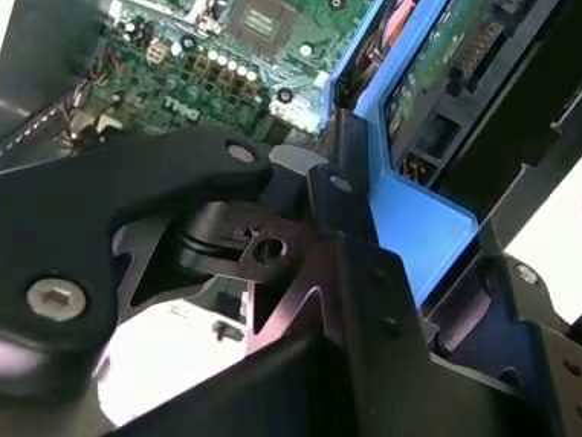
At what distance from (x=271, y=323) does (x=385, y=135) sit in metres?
0.062

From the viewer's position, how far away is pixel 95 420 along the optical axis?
71 mm

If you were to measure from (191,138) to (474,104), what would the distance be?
62mm

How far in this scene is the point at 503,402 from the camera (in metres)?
0.086

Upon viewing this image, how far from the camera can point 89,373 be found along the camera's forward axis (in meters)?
0.071

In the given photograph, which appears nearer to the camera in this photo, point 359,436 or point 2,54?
point 359,436

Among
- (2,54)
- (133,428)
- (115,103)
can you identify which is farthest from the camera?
(115,103)

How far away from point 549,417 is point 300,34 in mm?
367

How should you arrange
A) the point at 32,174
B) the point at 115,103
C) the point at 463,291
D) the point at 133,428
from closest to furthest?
the point at 133,428 → the point at 32,174 → the point at 463,291 → the point at 115,103

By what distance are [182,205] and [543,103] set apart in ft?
0.262

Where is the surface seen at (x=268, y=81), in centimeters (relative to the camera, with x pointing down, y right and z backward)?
(-9.7, -1.5, -43.1)

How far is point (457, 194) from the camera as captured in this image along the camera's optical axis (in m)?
0.136

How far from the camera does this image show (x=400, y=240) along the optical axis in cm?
13.3

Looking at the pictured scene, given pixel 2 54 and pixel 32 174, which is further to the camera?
pixel 2 54

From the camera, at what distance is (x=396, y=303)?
0.281 feet

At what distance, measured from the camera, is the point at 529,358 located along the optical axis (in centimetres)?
9.3

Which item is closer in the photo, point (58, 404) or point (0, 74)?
point (58, 404)

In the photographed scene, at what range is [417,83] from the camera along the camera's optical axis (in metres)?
0.142

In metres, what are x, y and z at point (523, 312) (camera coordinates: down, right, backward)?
(0.017, 0.042, -0.107)

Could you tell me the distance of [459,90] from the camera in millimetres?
128

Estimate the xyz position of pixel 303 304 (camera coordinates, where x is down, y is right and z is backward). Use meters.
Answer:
(0.013, 0.002, -0.095)

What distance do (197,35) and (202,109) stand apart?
0.175 feet

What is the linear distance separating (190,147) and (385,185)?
0.044m
